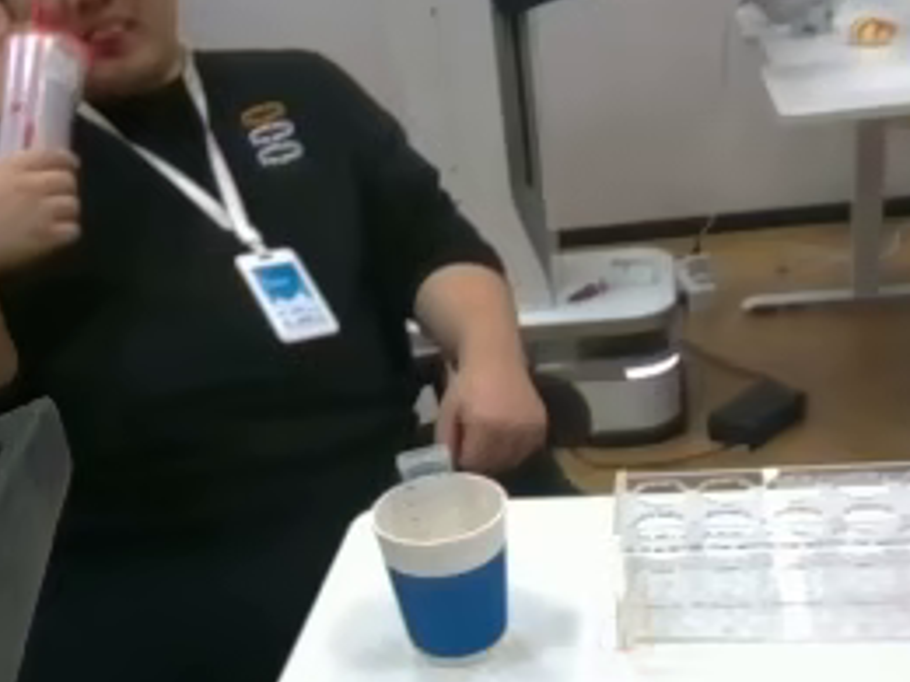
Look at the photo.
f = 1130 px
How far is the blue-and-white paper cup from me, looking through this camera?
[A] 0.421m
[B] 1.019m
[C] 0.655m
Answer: C
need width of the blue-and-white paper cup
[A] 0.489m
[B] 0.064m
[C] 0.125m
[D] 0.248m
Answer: B
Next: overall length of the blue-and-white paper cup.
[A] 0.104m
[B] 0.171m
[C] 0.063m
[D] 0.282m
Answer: A
